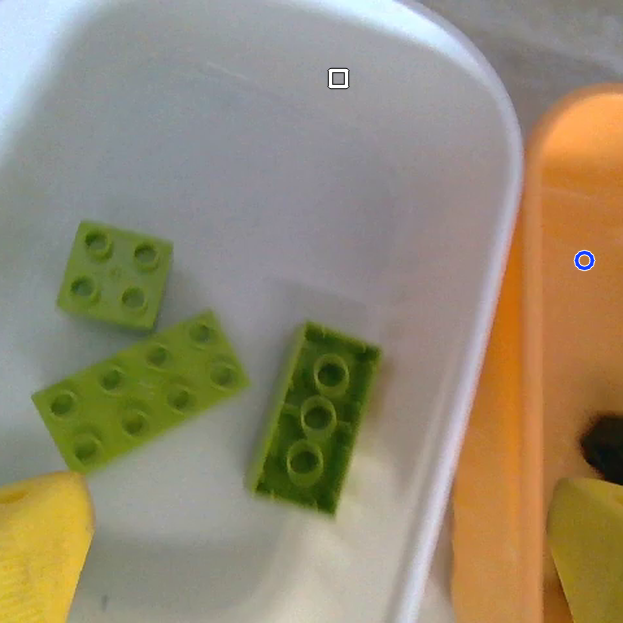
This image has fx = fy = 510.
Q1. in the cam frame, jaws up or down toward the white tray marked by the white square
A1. up

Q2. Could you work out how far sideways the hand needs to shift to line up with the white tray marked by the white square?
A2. 0.7 centimeters right

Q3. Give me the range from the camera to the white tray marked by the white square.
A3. 19.7 centimeters

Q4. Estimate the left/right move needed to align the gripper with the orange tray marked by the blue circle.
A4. 12.9 centimeters right

